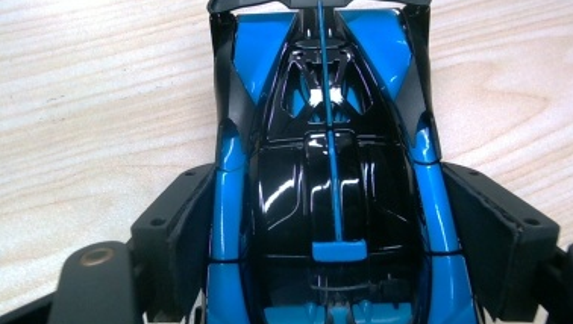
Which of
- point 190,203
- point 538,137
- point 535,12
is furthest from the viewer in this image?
point 535,12

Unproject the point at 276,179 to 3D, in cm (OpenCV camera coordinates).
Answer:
(-0.2, 0.4, 8.3)

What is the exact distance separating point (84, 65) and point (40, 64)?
19 mm

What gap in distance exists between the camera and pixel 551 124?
11.8 cm

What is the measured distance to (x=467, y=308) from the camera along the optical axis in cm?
7.1

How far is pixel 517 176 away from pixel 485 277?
59 mm

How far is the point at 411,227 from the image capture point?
79mm

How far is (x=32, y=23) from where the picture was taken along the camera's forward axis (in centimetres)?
14.7

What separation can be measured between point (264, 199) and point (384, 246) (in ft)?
0.103

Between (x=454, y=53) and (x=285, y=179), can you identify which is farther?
(x=454, y=53)

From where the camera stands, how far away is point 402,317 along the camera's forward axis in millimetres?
74

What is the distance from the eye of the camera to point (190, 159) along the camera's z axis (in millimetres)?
118

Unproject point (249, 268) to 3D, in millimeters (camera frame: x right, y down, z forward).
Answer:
(-9, 26, 79)

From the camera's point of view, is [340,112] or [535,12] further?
[535,12]

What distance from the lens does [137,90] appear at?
13.1cm

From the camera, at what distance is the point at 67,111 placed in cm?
12.8

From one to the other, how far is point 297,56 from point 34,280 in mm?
107

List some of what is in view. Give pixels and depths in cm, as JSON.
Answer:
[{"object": "toy car", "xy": [326, 185], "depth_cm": 8.1}]
